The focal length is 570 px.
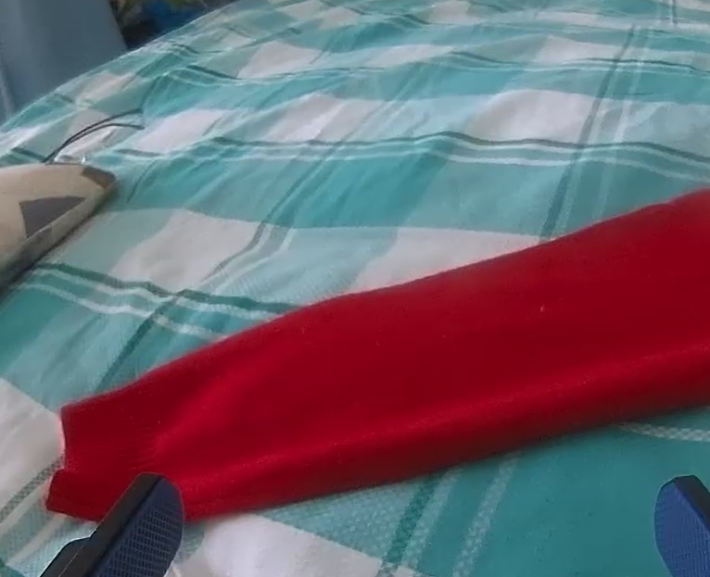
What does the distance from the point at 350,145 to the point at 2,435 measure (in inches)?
11.32

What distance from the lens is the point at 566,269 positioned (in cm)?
23.7

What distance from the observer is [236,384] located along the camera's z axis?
0.234 meters

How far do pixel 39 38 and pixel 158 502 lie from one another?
1704 millimetres

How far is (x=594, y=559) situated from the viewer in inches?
5.60

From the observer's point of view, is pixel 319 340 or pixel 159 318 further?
pixel 159 318

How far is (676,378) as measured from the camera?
17.7cm

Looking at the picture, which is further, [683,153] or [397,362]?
[683,153]

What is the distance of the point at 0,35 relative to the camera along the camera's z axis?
1.308 metres

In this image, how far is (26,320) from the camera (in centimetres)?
32.4

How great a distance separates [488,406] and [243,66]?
578mm

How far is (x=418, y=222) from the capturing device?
300mm

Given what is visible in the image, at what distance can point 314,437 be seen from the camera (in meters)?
0.204

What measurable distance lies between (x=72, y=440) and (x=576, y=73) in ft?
1.398

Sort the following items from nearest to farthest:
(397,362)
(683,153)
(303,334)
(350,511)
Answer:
(350,511), (397,362), (303,334), (683,153)

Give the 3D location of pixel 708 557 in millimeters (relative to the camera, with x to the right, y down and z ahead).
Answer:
(58, 45, 75)

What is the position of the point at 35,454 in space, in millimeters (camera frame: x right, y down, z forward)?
(-150, 73, 228)

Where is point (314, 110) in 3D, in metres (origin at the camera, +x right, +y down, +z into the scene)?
(-0.036, -0.149, 0.466)

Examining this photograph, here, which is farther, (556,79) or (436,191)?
(556,79)

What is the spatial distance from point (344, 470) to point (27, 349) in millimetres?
221

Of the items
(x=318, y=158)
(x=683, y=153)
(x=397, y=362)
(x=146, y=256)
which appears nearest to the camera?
(x=397, y=362)

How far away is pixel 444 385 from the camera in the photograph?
20.6 centimetres

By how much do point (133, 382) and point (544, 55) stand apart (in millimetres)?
427
